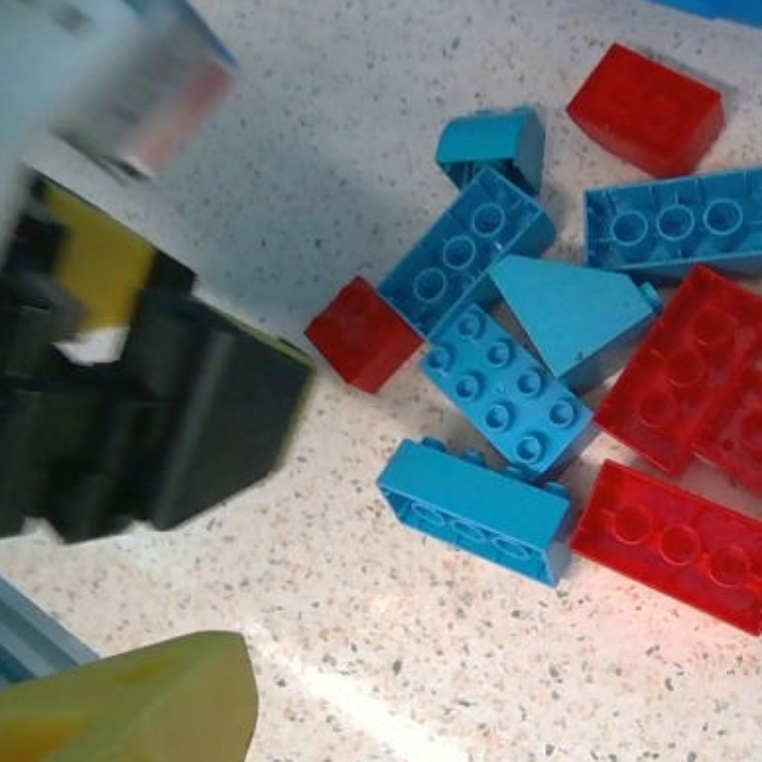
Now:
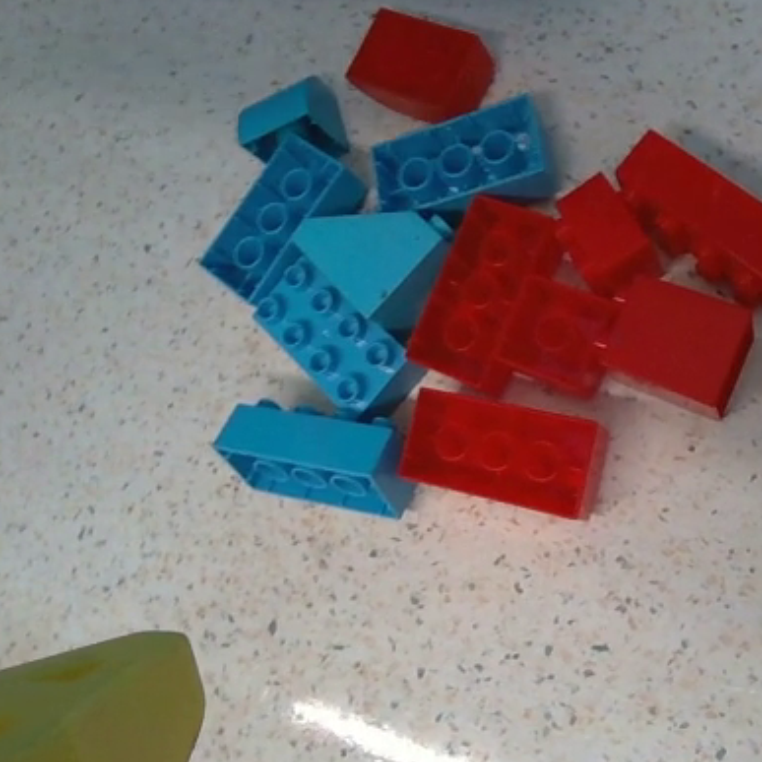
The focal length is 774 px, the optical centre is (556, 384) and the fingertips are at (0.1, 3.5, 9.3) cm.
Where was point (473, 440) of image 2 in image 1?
[656, 527]
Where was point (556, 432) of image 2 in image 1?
[748, 538]
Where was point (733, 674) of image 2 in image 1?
out of view
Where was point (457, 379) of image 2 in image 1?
[640, 452]
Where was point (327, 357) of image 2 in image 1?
[504, 412]
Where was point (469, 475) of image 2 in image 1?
[645, 563]
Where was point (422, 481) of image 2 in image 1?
[591, 558]
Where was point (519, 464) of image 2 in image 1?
[703, 564]
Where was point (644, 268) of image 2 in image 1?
out of view
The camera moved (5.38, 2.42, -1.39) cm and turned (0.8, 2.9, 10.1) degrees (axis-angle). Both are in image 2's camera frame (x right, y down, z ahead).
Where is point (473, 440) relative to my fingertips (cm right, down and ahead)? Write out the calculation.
In image 1: (656, 527)
Lens distortion: small
Without the rotation = (656, 527) rotated by (-0.8, -2.9, -10.1) degrees = (641, 521)
Disparity in x = 641 - 473 = 168 px
Pixels from centre = 641 - 556 = 85 px
Depth = (focal length * move right - pixels from centre * move ahead) / disparity = (774 * 5.38 - 85 * (-1.39)) / 168 = (4164.12 - (-118.15)) / 168 = 4282.27 / 168 = 25.5 cm
Right of the camera = (x - centre x) * depth / focal length = (473 - 556) * 25.5 / 774 = -2.7 cm
Down from the camera = (y - centre y) * depth / focal length = (440 - 384) * 25.5 / 774 = 1.8 cm
Offset = (right, down, depth) - fingertips = (-2.7, 1.8, 25.5) - (0.1, 3.5, 9.3) = (-2.8, -1.7, 16.2) cm
Would the fingertips close on that exact spot? no
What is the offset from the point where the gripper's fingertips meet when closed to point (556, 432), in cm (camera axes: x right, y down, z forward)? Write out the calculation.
In image 1: (748, 538)
Lens distortion: small
Without the rotation = (748, 538) rotated by (-0.8, -2.9, -10.1) degrees = (732, 515)
Disparity in x = 732 - 556 = 176 px
Pixels from centre = 732 - 556 = 176 px
Depth = (focal length * move right - pixels from centre * move ahead) / disparity = (774 * 5.38 - 176 * (-1.39)) / 176 = (4164.12 - (-244.64)) / 176 = 4408.76 / 176 = 25.0 cm
Right of the camera = (x - centre x) * depth / focal length = (556 - 556) * 25.0 / 774 = 0.0 cm
Down from the camera = (y - centre y) * depth / focal length = (432 - 384) * 25.0 / 774 = 1.6 cm
Offset = (right, down, depth) - fingertips = (0.0, 1.6, 25.0) - (0.1, 3.5, 9.3) = (-0.1, -1.9, 15.7) cm
Would the fingertips close on that exact spot? no
